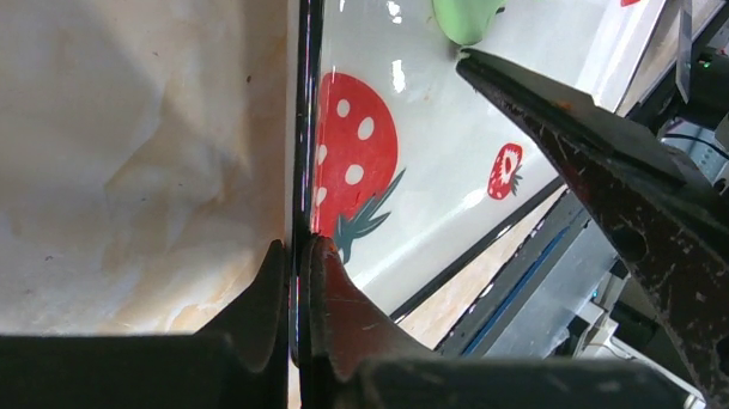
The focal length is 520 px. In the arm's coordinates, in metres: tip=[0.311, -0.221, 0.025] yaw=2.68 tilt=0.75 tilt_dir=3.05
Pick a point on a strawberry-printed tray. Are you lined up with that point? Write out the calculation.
Strawberry-printed tray: at (427, 166)
Going straight down, the gripper lands at: (273, 227)
Gap right in the image ~ 0.074 m
Gap up in the image ~ -0.009 m, after correcting for the viewing angle (in raw pixels, the point is above the landing spot)
Image right, in the arm's axes = (cos(yaw), sin(yaw)) = (cos(2.68), sin(2.68)) = (-0.895, 0.445)
Image up, in the arm's axes = (-sin(yaw), cos(yaw)) = (-0.445, -0.895)
Move = gap right * image right + gap up * image up = 0.074 * (-0.895, 0.445) + (-0.009) * (-0.445, -0.895) = (-0.062, 0.041) m
New position = tip + move = (0.311, -0.221) + (-0.062, 0.041) = (0.249, -0.180) m
Length of the move = sqrt((-0.062)**2 + 0.041**2) = 0.074 m
Lined up (within 0.02 m)? 0.074 >= 0.02, so no
